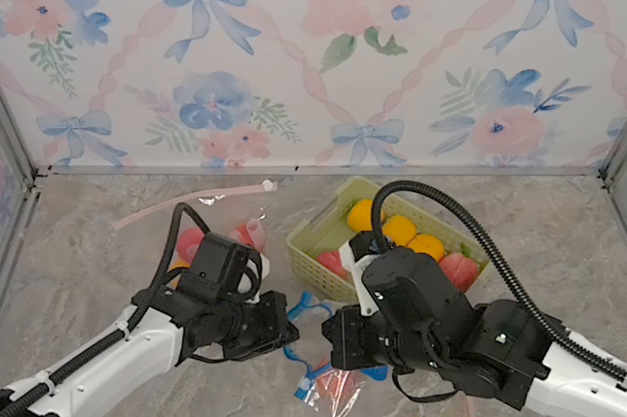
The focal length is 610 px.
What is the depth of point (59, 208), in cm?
117.1
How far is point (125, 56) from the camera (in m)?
1.069
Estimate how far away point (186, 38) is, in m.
1.037
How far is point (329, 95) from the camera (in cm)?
113.2
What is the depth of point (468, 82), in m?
1.111
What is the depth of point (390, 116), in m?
1.168
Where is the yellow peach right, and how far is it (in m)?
(426, 244), 1.041 m
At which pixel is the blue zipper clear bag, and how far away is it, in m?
(342, 396), 0.760 m
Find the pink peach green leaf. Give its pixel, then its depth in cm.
(340, 383), 75.6 cm
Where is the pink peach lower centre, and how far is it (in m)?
(191, 239), 0.970 m
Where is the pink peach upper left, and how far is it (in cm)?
(328, 262), 100.7 cm
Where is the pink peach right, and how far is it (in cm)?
(462, 272), 100.1 cm
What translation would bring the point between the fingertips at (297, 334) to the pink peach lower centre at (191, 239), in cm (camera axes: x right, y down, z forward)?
-16.5, -13.3, 11.0
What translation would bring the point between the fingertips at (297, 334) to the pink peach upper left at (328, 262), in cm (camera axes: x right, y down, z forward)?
5.4, -9.5, 14.7
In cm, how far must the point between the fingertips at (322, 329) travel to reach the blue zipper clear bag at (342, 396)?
8.9
